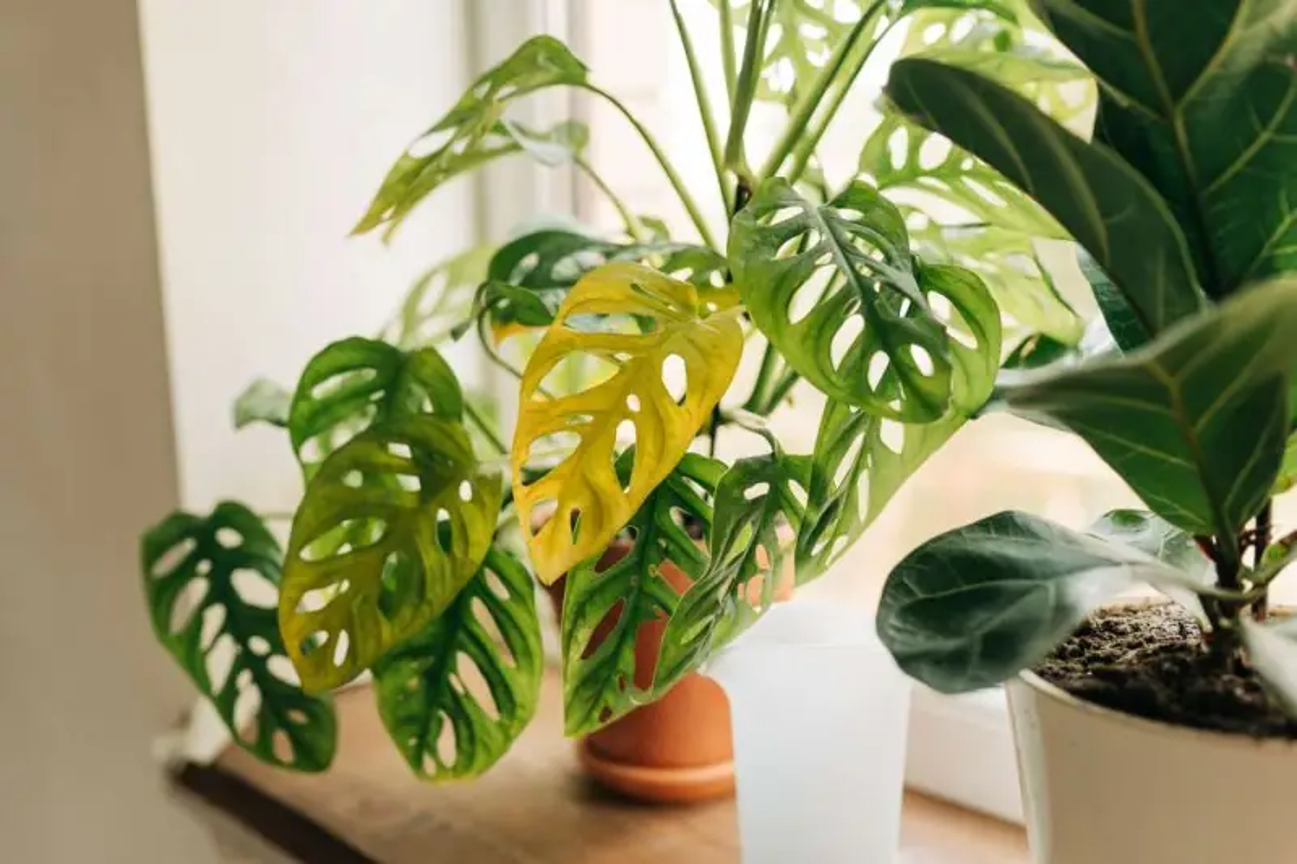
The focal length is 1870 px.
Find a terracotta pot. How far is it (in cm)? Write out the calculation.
Pixel: (668, 725)
Edge pixels: (629, 543), (668, 803)
Span in the image = √((668 - 629)² + (803 - 543)²) = 263 px
Real span ≈ 14.5 cm
Depth = focal length · real span / span in the image = 1870 · 14.5 / 263 = 103.1 cm
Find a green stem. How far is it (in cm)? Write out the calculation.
Pixel: (663, 164)
Edge pixels: (594, 85), (719, 250)
Span in the image = √((719 - 594)² + (250 - 85)²) = 207 px
Real span ≈ 10.9 cm
Depth = focal length · real span / span in the image = 1870 · 10.9 / 207 = 98.5 cm
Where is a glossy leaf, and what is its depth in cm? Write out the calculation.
Pixel: (620, 404)
Edge pixels: (535, 566), (681, 284)
Span in the image = √((681 - 535)² + (566 - 284)²) = 318 px
Real span ≈ 13.6 cm
Depth = focal length · real span / span in the image = 1870 · 13.6 / 318 = 80.0 cm
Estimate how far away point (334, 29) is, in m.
1.194
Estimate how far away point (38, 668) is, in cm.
132.3
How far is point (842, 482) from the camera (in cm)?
80.6
